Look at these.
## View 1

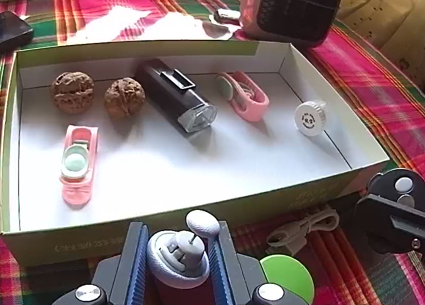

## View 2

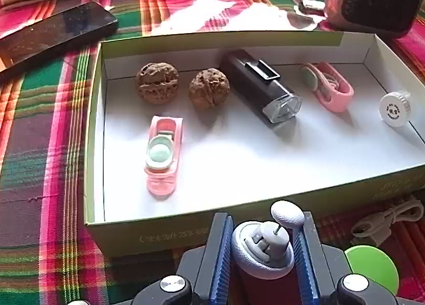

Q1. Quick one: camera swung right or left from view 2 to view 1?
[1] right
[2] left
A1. 1

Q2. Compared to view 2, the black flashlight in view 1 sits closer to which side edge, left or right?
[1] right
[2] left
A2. 2

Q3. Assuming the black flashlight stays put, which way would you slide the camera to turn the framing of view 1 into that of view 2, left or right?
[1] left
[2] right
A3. 1

